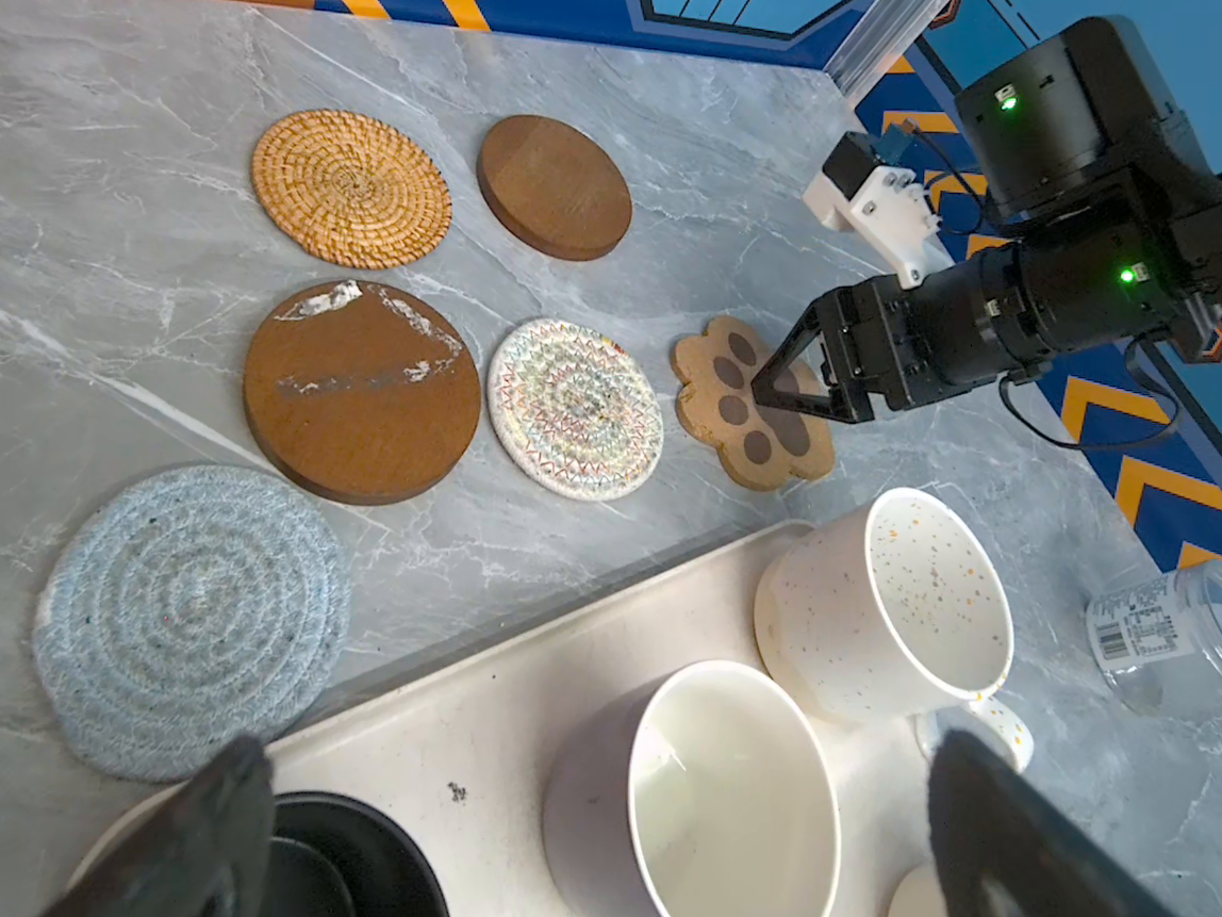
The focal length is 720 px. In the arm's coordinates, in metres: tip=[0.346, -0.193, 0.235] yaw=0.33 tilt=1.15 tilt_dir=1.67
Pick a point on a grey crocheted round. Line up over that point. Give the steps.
Grey crocheted round: pixel (194, 600)
Going straight down, the gripper lands at: (354, 861)
Offset right in the image ≈ -0.062 m
Offset up in the image ≈ 0.081 m
Image right, in the arm's axes = (cos(yaw), sin(yaw)) = (cos(0.33), sin(0.33)) = (0.946, 0.324)
Image up, in the arm's axes = (-sin(yaw), cos(yaw)) = (-0.324, 0.946)
Move = offset right × image right + offset up × image up = -0.062 × (0.946, 0.324) + 0.081 × (-0.324, 0.946) = (-0.085, 0.057) m
Target = tip + move = (0.346, -0.193) + (-0.085, 0.057) = (0.261, -0.136) m
Length of the move = √((-0.085)² + 0.057²) = 0.102 m
Lined up to begin with (within 0.02 m)? 0.102 ≥ 0.02, so no
